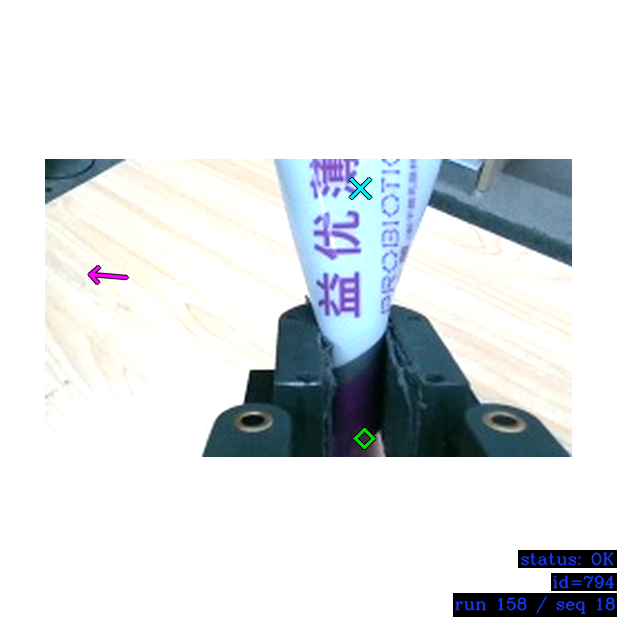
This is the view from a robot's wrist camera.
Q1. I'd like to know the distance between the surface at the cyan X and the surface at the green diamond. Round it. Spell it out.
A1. five centimetres

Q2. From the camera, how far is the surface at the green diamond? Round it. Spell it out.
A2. ten centimetres

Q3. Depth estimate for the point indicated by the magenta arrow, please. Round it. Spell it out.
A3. thirty-two centimetres

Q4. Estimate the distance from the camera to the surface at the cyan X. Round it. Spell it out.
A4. eight centimetres

